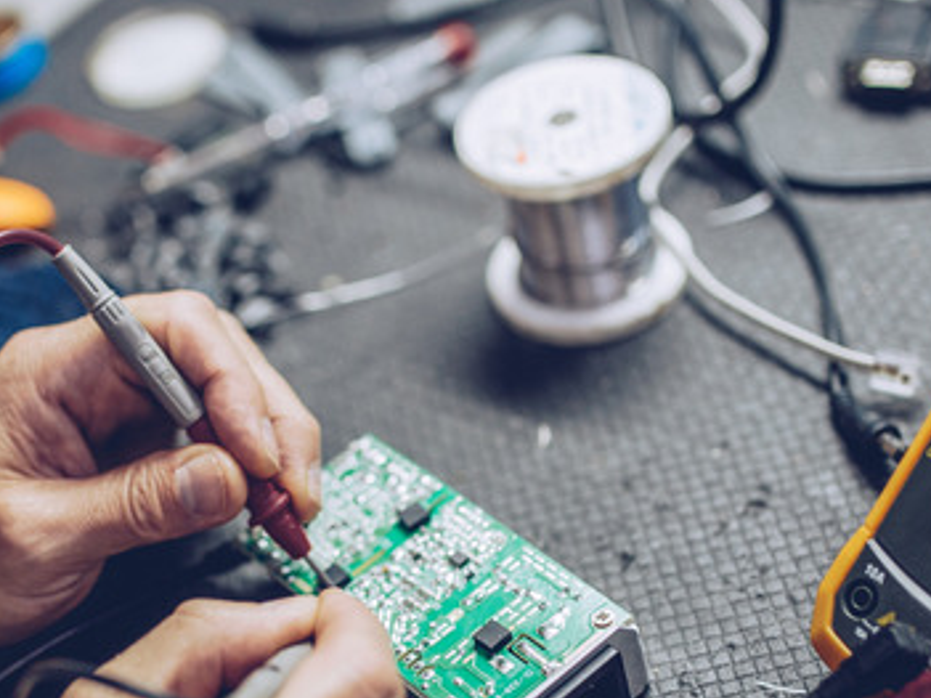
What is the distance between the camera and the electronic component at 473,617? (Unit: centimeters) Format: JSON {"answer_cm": 37.5}
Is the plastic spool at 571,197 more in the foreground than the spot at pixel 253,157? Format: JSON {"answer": true}
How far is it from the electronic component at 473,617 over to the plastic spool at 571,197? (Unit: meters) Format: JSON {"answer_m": 0.124}
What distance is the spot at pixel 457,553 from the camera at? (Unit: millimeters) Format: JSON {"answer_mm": 392}
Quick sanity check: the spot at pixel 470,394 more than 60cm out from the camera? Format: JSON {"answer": false}
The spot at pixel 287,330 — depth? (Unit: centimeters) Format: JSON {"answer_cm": 51.0}
